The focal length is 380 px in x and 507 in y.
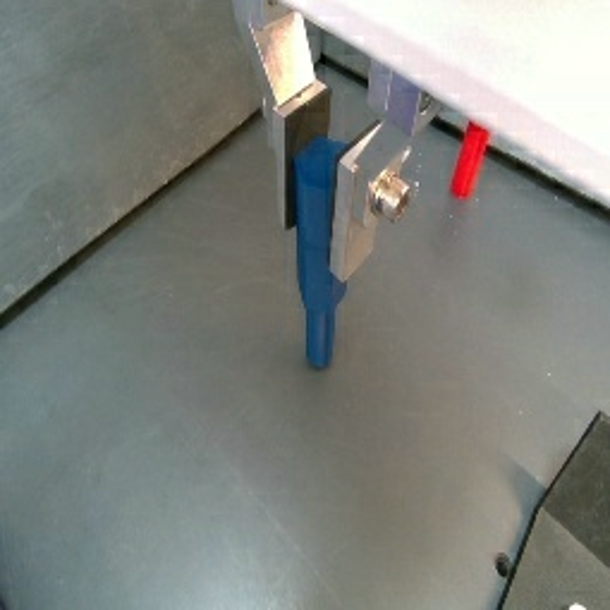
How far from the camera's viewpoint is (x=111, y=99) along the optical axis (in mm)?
254

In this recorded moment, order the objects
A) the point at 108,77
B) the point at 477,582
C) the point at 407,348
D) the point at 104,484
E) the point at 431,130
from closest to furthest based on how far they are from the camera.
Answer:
1. the point at 477,582
2. the point at 104,484
3. the point at 407,348
4. the point at 108,77
5. the point at 431,130

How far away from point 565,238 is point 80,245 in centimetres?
32.7

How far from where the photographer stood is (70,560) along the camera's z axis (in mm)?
166

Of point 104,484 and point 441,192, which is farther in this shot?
point 441,192

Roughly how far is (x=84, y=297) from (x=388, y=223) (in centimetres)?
20.5

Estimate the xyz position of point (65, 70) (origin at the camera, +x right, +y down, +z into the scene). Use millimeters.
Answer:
(-155, -114, 238)

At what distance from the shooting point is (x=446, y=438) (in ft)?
0.629

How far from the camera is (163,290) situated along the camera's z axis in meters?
0.238

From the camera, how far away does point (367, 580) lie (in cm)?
16.3

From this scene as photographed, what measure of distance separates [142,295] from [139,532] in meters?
0.109

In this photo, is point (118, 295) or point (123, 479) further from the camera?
point (118, 295)

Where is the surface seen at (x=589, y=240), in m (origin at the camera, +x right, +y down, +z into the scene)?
(0.193, -0.033, 0.254)

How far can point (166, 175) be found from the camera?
0.277m

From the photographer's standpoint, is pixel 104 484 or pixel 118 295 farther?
pixel 118 295

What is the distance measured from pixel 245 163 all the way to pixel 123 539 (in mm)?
211

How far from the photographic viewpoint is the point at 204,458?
188mm

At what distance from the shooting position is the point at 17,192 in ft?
0.738

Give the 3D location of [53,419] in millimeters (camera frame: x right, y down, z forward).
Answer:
(-136, 47, 198)

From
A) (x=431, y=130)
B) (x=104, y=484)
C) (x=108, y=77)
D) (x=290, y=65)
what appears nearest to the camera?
(x=290, y=65)

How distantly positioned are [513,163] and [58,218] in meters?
0.327

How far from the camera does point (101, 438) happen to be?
0.193 meters

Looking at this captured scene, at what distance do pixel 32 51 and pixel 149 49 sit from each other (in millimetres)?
72
